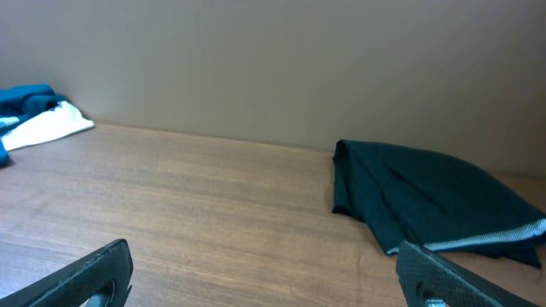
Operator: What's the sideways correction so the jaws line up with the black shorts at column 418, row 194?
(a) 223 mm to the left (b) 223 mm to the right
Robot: (b) 223 mm to the right
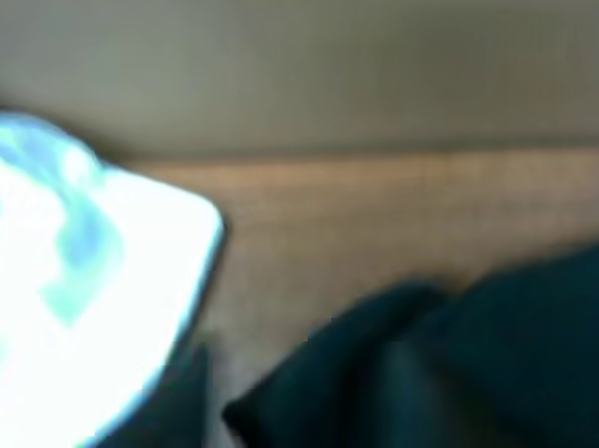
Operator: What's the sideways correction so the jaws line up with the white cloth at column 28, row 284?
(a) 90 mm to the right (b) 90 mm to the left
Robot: (b) 90 mm to the left
